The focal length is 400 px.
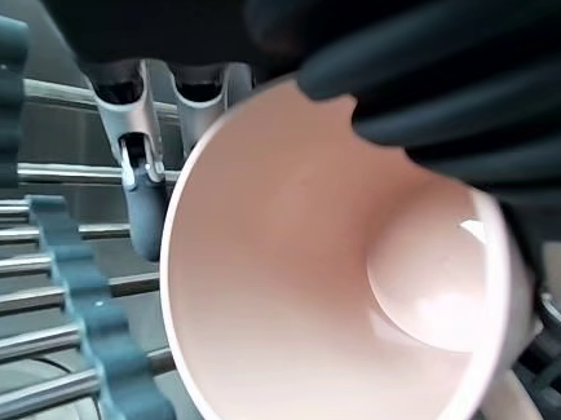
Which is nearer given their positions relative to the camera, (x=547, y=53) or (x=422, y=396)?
(x=547, y=53)

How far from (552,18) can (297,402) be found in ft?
0.31

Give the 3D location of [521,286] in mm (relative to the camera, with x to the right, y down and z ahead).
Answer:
(42, 14, 70)

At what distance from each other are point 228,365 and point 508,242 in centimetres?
7.5

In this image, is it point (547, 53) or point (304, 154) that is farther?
point (304, 154)

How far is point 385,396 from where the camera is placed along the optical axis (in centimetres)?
11.0

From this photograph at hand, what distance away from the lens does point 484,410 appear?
3.87 inches

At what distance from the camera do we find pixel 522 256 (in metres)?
0.07

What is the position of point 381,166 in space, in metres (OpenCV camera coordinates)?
(0.031, -0.013, 0.124)

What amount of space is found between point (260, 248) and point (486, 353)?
0.251 feet

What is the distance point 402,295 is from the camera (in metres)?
0.14

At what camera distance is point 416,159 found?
6.7 cm

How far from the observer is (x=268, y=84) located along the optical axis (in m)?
0.10

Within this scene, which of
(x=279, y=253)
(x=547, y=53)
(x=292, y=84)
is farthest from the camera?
(x=279, y=253)

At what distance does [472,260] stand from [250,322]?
74 millimetres

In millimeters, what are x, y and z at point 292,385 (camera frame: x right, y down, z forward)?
(3, 49, 108)

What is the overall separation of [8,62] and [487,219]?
13.4 cm

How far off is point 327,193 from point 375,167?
1.7 cm

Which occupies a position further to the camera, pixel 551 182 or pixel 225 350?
pixel 225 350

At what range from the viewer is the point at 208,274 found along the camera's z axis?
117 mm

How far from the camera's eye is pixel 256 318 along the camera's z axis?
0.12 m

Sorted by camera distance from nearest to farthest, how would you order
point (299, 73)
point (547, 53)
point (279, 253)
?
point (547, 53) → point (299, 73) → point (279, 253)

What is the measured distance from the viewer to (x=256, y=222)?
125 millimetres
